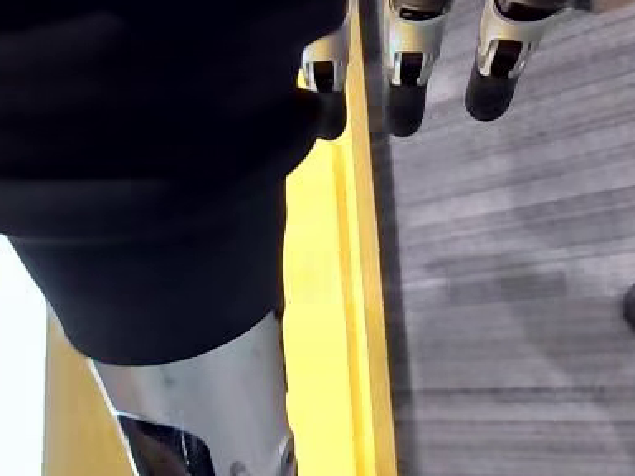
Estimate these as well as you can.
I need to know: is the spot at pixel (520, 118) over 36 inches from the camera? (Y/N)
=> N.
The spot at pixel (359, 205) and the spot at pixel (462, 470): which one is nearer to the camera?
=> The spot at pixel (359, 205).
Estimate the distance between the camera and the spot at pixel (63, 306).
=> 2.2 inches.
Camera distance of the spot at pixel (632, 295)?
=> 20.6 inches.
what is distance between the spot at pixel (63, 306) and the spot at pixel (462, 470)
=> 25.2 inches.
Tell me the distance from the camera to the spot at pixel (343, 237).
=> 19.1 inches.
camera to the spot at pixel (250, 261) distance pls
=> 2.2 inches.
